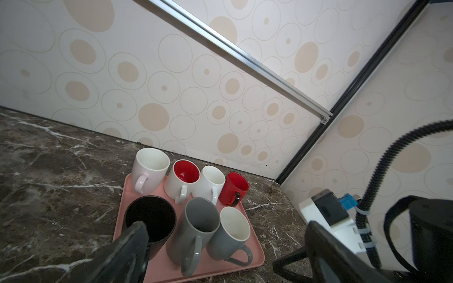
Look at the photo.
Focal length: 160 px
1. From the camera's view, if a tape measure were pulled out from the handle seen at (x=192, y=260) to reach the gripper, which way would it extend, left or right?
Right.
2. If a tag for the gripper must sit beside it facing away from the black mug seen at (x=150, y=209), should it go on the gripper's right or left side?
Right.
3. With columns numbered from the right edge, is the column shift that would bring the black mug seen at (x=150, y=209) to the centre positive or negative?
Negative.
